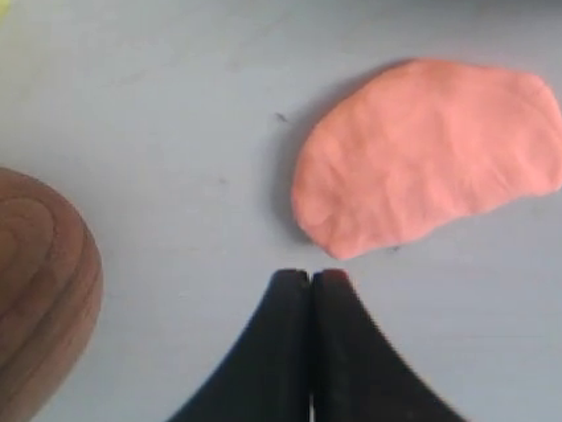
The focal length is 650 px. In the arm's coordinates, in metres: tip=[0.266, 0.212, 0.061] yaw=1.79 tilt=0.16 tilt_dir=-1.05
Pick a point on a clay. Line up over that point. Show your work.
Clay: at (441, 142)
Going straight down, the gripper lands at: (345, 167)
Error right in the image ≈ 0.025 m
Error up in the image ≈ 0.011 m
Image right, in the arm's axes = (cos(yaw), sin(yaw)) = (cos(1.79), sin(1.79)) = (-0.217, 0.976)
Image up, in the arm's axes = (-sin(yaw), cos(yaw)) = (-0.976, -0.217)
Move = error right × image right + error up × image up = 0.025 × (-0.217, 0.976) + 0.011 × (-0.976, -0.217) = (-0.016, 0.022) m
New position = tip + move = (0.266, 0.212) + (-0.016, 0.022) = (0.250, 0.234) m
Length of the move = √((-0.016)² + 0.022²) = 0.027 m
Lined up to begin with (within 0.02 m)? 0.027 ≥ 0.02, so no
